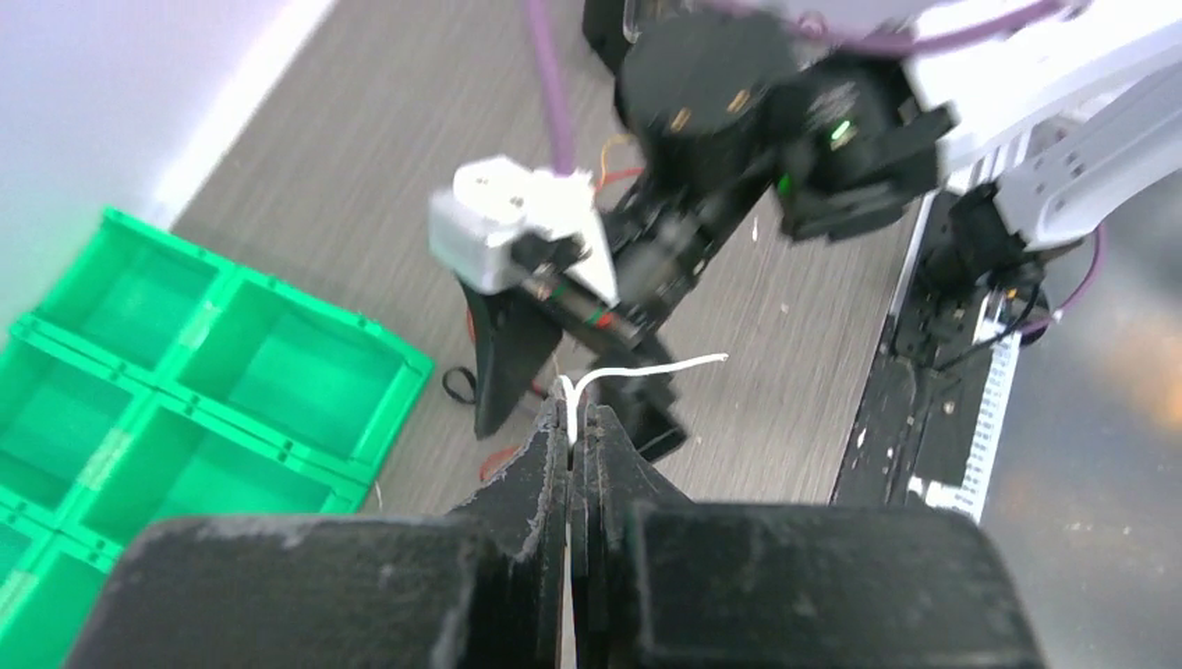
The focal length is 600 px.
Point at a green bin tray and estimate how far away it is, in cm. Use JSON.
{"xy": [297, 370], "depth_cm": 56.9}
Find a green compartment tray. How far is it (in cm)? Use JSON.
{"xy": [71, 403], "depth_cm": 55.4}
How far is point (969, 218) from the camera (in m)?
0.502
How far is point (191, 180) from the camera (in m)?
0.632
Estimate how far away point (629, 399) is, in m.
0.278
